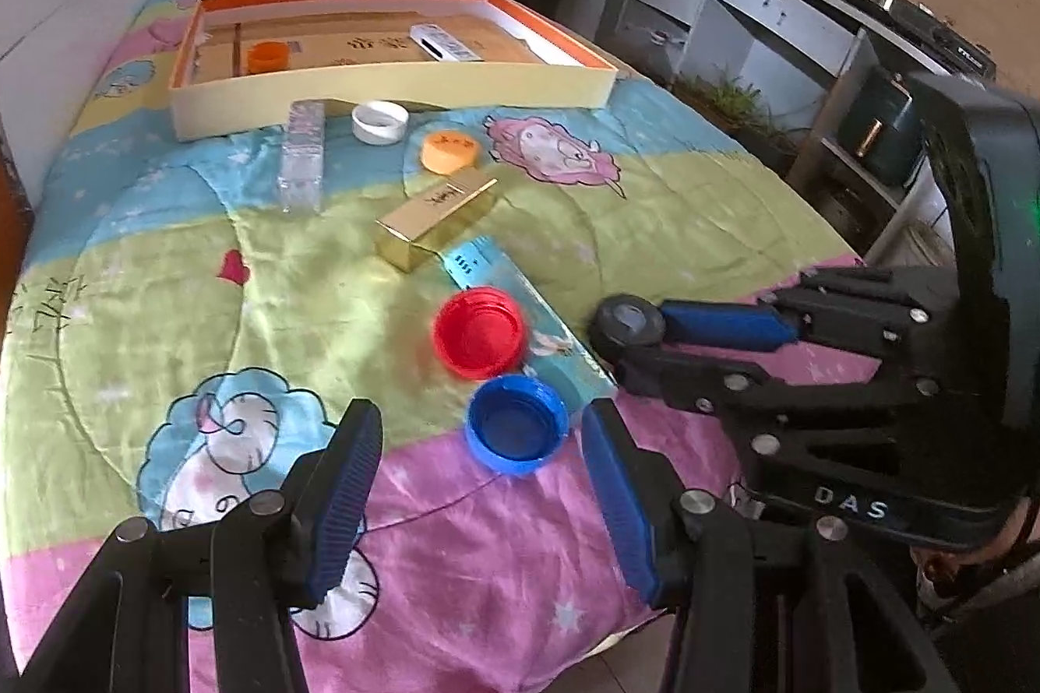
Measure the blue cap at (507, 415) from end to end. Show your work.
True span ≈ 3.1 cm
Endpoints: (479, 387), (549, 458)
Span in pixels = sqrt((549 - 479)^2 + (458 - 387)^2) = 100 px
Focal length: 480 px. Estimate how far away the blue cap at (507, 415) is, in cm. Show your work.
Depth = focal length * true span / span in pixels = 480 * 3.1 / 100 = 14.9 cm
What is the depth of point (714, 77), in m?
1.39
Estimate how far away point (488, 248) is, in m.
0.19
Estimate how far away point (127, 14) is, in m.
0.37
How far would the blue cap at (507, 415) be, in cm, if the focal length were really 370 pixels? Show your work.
Depth = focal length * true span / span in pixels = 370 * 3.1 / 100 = 11.5 cm
